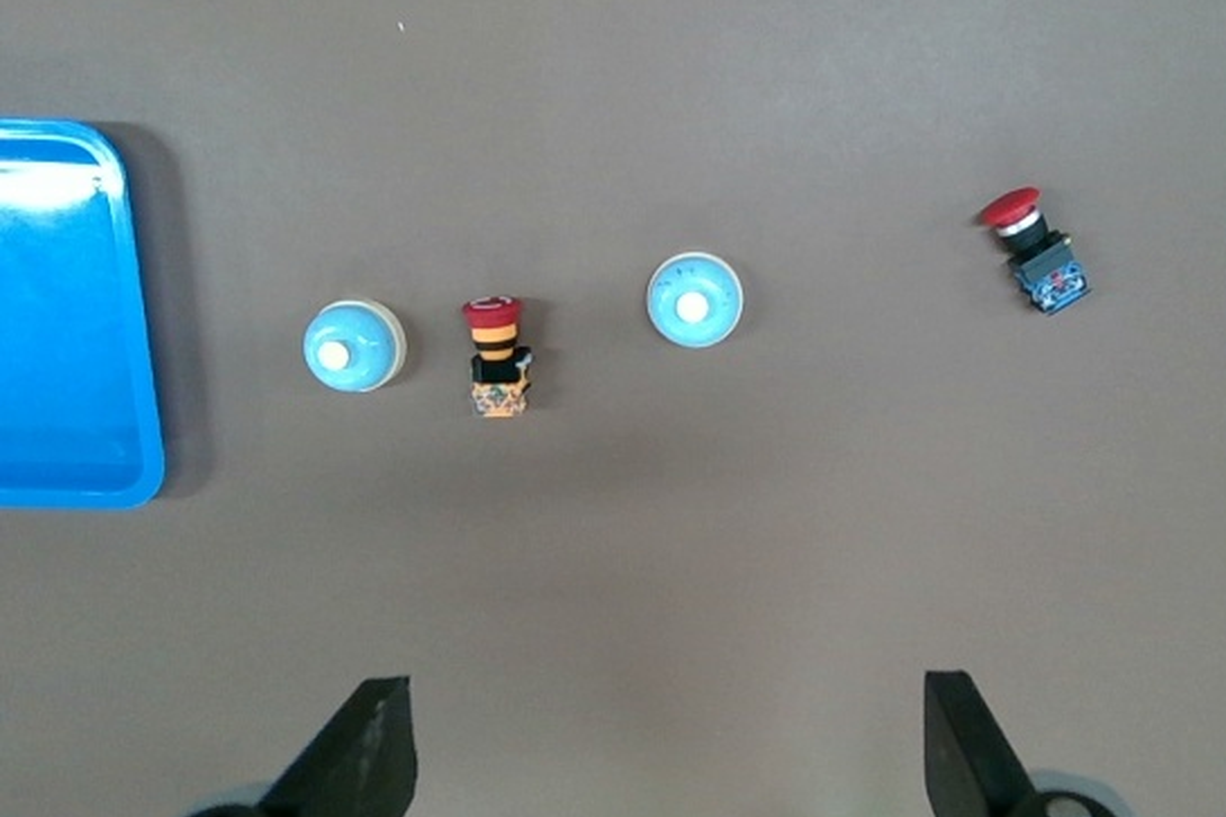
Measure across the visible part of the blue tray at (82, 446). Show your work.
Actual span ≈ 26.1 cm
Edges: (82, 127), (82, 507)
Span in the image = 507 - 127 = 380 px
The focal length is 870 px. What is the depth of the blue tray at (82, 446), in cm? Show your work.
Depth = focal length * actual span / span in the image = 870 * 26.1 / 380 = 59.8 cm
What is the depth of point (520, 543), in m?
0.638
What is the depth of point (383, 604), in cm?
65.2
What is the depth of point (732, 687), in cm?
66.0
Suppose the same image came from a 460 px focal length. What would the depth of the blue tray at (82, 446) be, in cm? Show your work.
Depth = focal length * actual span / span in the image = 460 * 26.1 / 380 = 31.6 cm
